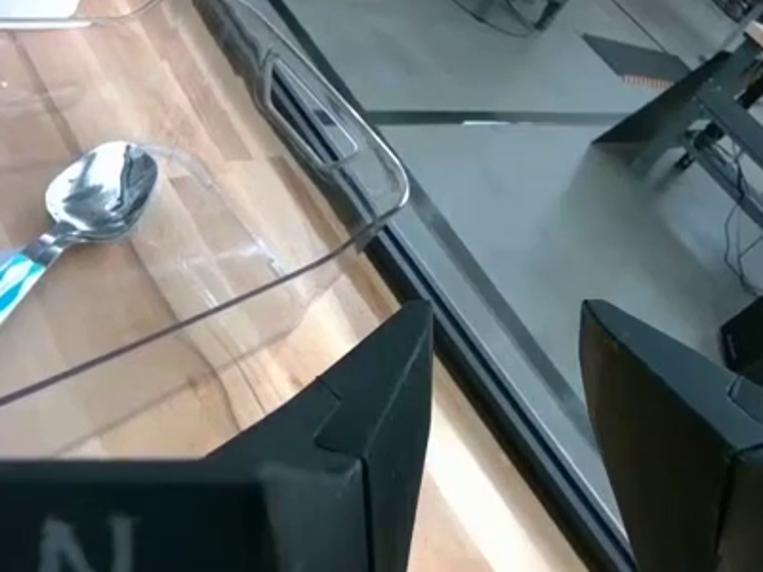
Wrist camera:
How distant is the spoon at <98, 193> from the gripper fingertips?
Answer: ~0.275 meters
